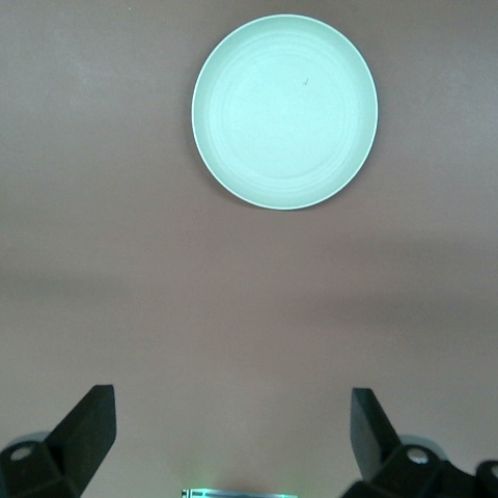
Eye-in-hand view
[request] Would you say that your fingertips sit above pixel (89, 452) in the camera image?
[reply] yes
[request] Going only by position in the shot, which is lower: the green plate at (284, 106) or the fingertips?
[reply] the fingertips
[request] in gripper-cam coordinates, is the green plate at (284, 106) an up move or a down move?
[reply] up
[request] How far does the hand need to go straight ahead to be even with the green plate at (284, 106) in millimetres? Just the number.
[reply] 362
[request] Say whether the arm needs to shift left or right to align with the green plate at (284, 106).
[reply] right
